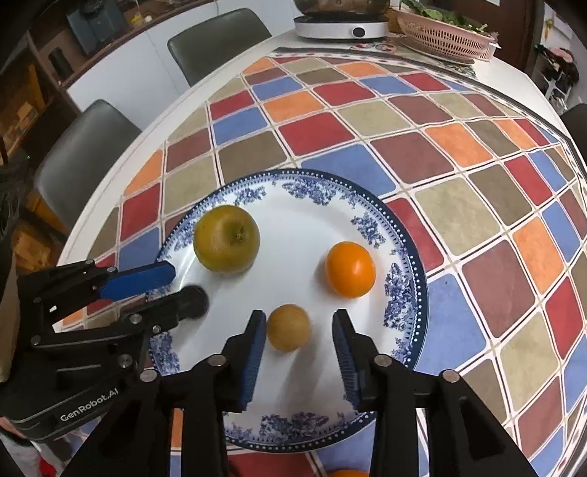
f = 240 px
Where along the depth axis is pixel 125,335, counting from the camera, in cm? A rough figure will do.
8 cm.
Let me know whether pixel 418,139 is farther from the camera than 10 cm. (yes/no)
Yes.
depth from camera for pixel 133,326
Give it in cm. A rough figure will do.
9 cm.
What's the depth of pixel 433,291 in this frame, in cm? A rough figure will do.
14 cm.
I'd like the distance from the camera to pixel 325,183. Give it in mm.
189 mm.
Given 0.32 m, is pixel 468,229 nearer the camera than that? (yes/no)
Yes.
